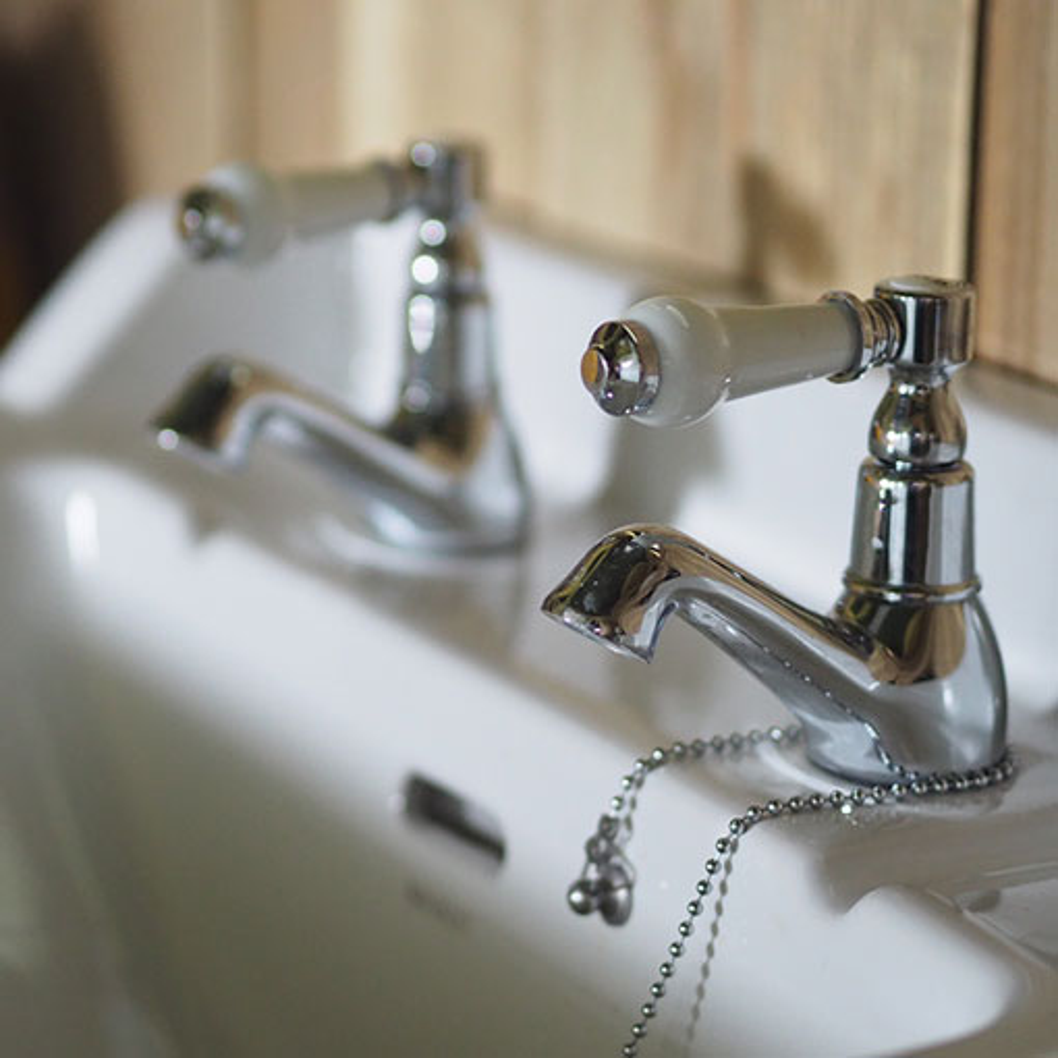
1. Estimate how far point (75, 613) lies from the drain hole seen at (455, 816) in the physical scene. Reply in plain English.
About 7.4 inches apart.
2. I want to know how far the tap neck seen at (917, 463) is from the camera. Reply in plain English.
Estimated at 26.9 inches.
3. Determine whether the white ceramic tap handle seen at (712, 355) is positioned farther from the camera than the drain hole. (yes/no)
no
